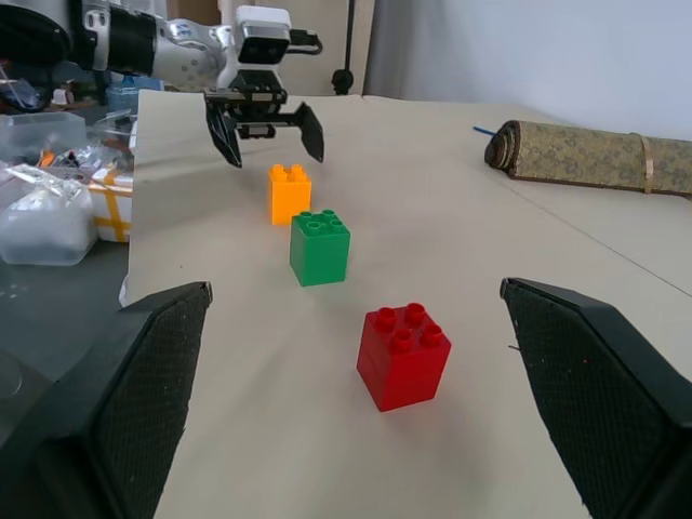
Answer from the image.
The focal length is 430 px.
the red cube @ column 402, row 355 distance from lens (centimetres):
19
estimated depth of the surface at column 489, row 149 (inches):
22
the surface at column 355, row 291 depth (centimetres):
29
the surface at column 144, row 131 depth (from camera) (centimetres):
53
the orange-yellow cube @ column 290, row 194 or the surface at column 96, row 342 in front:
surface at column 96, row 342
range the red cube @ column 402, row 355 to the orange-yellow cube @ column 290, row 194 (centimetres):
20
